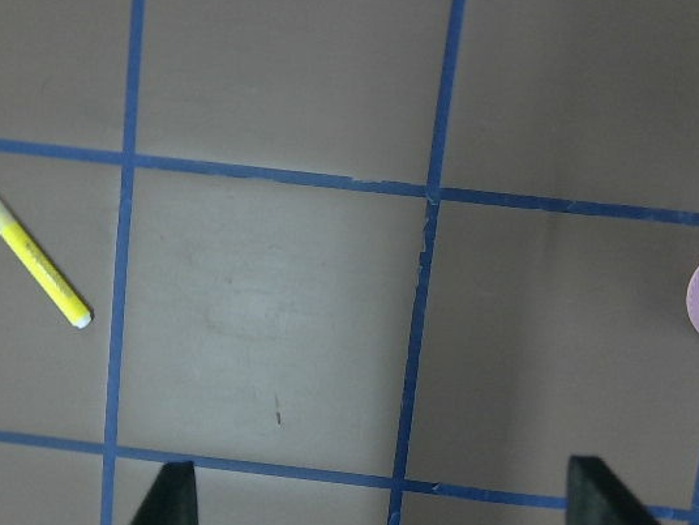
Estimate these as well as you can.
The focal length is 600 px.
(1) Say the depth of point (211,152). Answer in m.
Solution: 0.468m from the camera.
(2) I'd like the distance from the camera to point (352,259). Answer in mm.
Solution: The depth is 477mm.
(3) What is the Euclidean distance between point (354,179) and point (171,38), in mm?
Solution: Straight line: 176mm.
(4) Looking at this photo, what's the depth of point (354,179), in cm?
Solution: 46.8cm from the camera.
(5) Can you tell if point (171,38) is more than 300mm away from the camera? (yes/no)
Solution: yes
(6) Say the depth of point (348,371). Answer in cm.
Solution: It's 49.0cm away.
